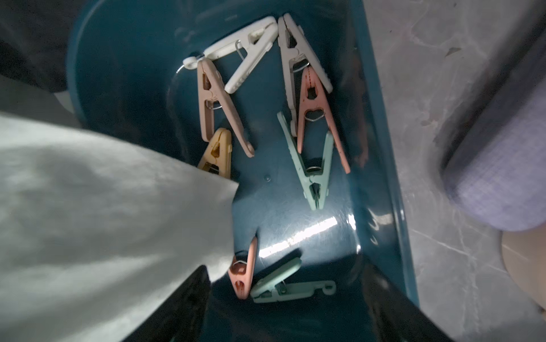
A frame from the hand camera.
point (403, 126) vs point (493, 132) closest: point (493, 132)
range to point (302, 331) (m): 0.157
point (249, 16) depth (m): 0.142
